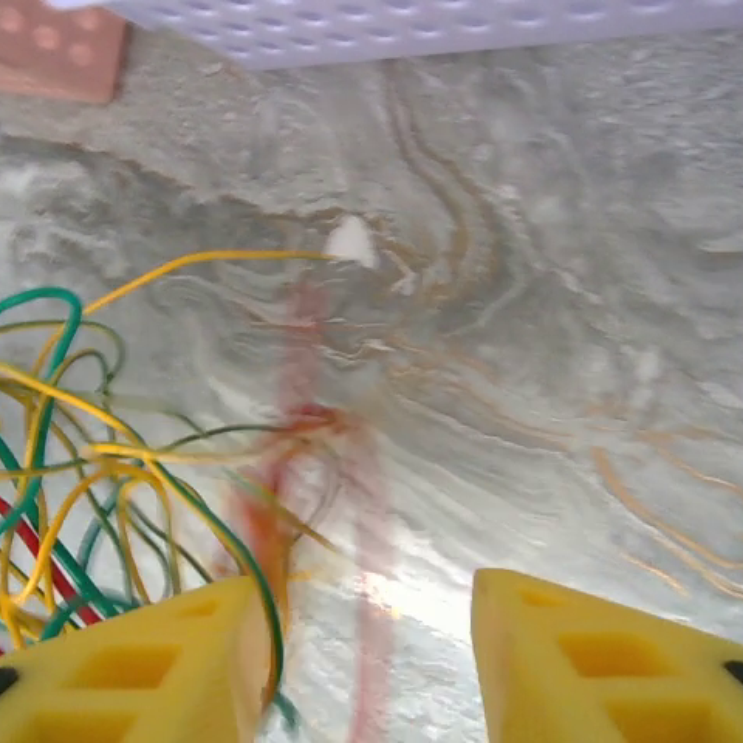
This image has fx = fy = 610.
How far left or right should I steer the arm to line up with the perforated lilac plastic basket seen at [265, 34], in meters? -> Compared with the fingertips, the perforated lilac plastic basket seen at [265, 34] sits off to the side by 0.031 m to the left.
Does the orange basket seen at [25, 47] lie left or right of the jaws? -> Measured against the claw, the orange basket seen at [25, 47] lies left.
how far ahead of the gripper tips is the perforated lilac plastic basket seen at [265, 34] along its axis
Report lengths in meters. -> Measured along the approach axis, the fingertips are short of the perforated lilac plastic basket seen at [265, 34] by 0.147 m.
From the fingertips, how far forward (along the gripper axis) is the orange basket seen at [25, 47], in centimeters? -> Along the tool axis, the orange basket seen at [25, 47] sits beyond the tool tip by 20.1 cm.
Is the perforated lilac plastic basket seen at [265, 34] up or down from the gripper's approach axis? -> To aim directly at the perforated lilac plastic basket seen at [265, 34], the end effector must shift, in its own frame, up.
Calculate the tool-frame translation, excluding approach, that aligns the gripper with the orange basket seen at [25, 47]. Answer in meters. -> The in-plane displacement from the gripper axis to the orange basket seen at [25, 47] amounts to 0.134 m to the left and 0.087 m up.
